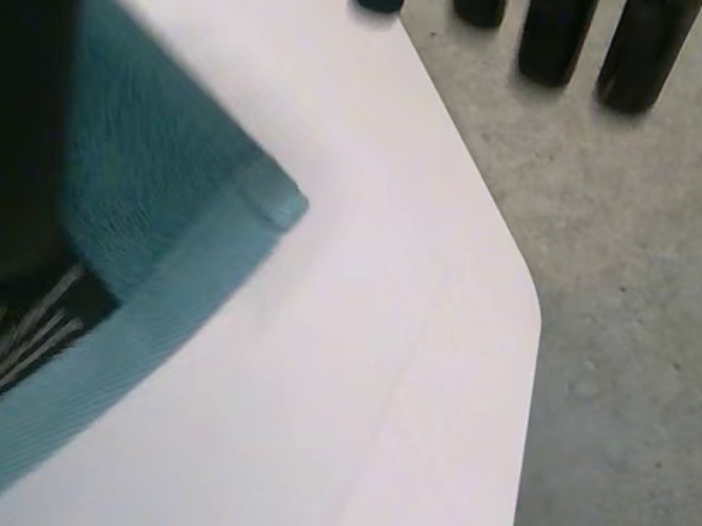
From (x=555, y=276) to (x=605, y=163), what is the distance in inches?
4.41

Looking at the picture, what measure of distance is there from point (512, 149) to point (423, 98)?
3.58 inches

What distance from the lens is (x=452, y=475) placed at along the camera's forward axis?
0.34m

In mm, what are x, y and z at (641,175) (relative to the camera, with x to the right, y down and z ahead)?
(234, -70, 534)

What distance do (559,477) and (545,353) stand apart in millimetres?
149

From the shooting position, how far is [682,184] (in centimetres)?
52.6

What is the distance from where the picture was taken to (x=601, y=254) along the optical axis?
22.61 inches

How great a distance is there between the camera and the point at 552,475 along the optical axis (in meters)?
0.70

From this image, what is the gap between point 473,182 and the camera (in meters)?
0.55

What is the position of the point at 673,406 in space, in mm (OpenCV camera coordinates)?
(296, 131, 618)

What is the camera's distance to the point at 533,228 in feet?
1.91

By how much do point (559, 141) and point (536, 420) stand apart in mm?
287

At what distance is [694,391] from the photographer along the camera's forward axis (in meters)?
0.60

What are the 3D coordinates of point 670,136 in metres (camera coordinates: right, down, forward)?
(0.249, -0.099, 0.513)

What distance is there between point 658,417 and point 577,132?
284 mm

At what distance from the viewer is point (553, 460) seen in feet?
2.26

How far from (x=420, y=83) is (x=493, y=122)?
73 millimetres

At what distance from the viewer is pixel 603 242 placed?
22.40 inches
